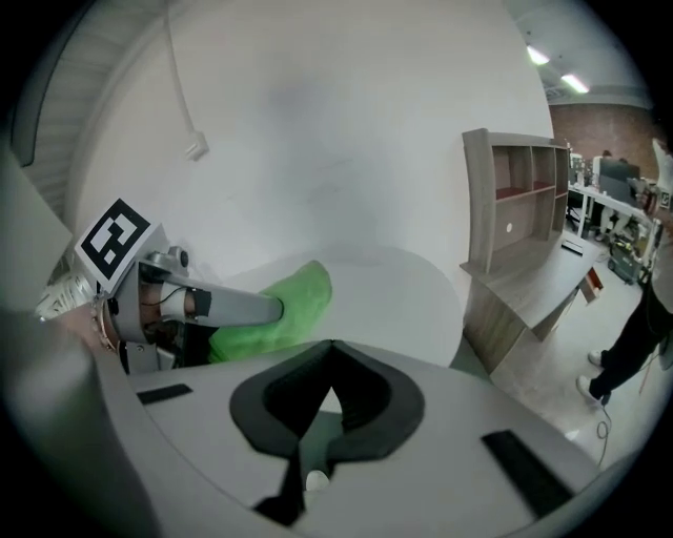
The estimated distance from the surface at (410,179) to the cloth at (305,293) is 59 centimetres.
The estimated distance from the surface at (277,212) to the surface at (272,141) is 26 centimetres.
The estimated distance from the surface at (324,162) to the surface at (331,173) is 5 centimetres.
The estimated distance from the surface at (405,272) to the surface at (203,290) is 33 centimetres.
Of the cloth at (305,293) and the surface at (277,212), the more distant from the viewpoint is the surface at (277,212).
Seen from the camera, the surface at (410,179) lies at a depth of 52 centimetres.
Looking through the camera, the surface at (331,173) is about 52 centimetres away.
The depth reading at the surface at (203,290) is 10 centimetres.
